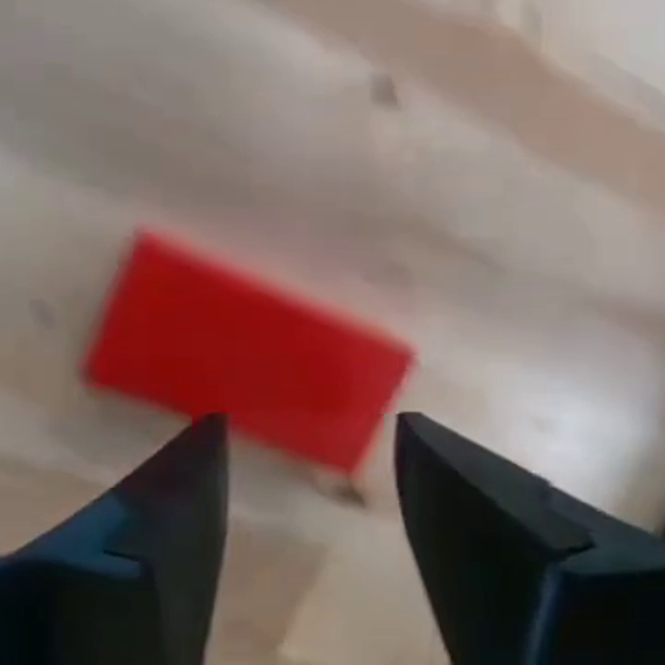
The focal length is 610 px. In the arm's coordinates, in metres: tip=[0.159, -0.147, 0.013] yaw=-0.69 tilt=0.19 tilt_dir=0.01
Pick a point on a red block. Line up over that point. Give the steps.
Red block: pixel (211, 344)
Spot straight below the gripper: (292, 385)
Offset right in the image: about -0.018 m
Offset up in the image: about 0.010 m
Image right, in the arm's axes = (cos(yaw), sin(yaw)) = (cos(-0.69), sin(-0.69)) = (0.771, -0.637)
Image up, in the arm's axes = (-sin(yaw), cos(yaw)) = (0.637, 0.771)
Move = offset right * image right + offset up * image up = -0.018 * (0.771, -0.637) + 0.010 * (0.637, 0.771) = (-0.008, 0.019) m
Goal = tip + move = (0.159, -0.147) + (-0.008, 0.019) = (0.151, -0.128) m
Distance to move = sqrt((-0.008)^2 + 0.019^2) = 0.021 m
Lined up before moving (within 0.02 m)? 0.021 >= 0.02, so no
